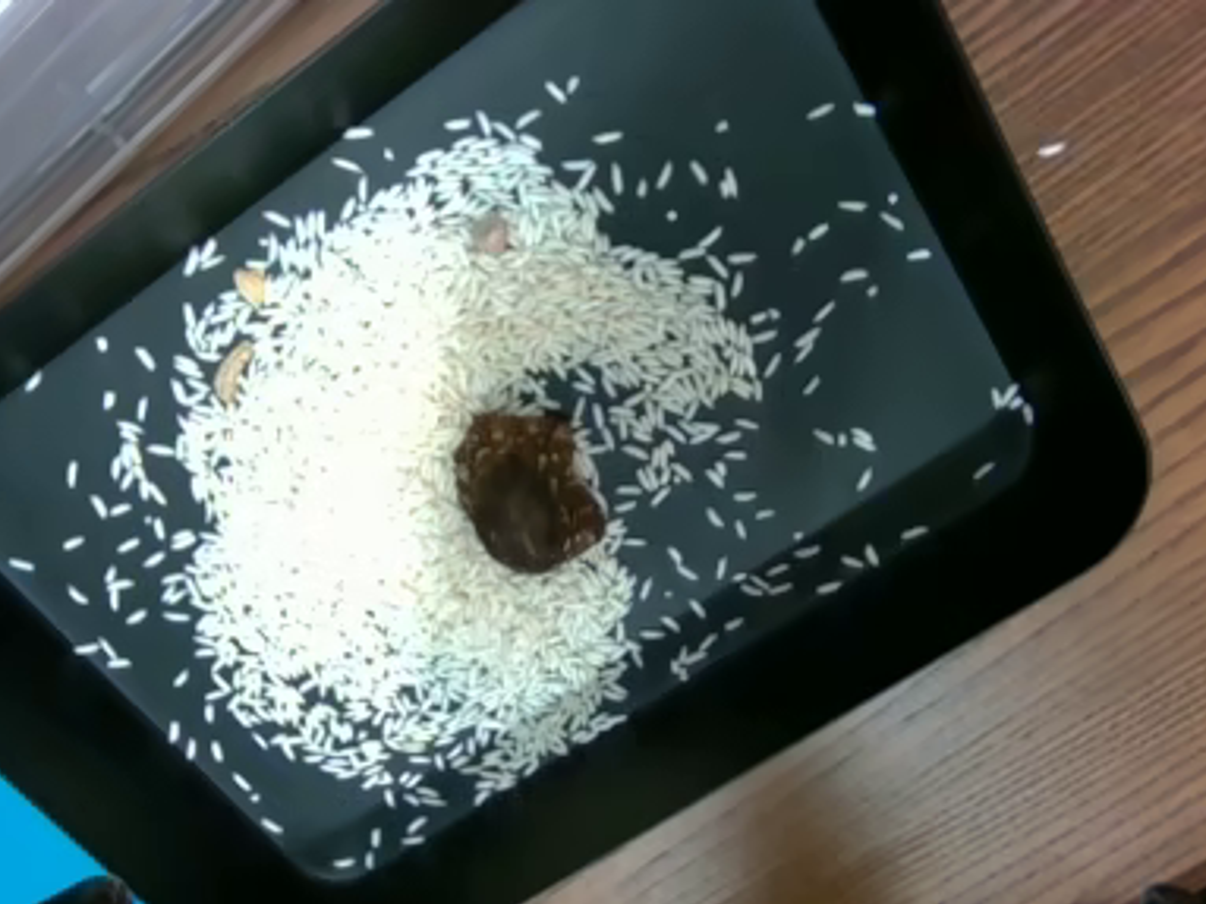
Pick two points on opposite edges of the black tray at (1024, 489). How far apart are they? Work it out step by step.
Actual size ≈ 19.5 cm
Edges: (256, 106), (671, 812)
Apparent size = sqrt((671 - 256)^2 + (812 - 106)^2) = 819 px
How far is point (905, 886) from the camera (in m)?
0.33
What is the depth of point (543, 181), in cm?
24.1
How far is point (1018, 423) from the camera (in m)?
0.27
